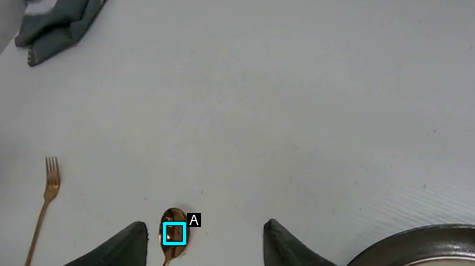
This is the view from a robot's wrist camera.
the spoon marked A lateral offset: Left 0.04 m
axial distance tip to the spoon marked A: 0.12 m
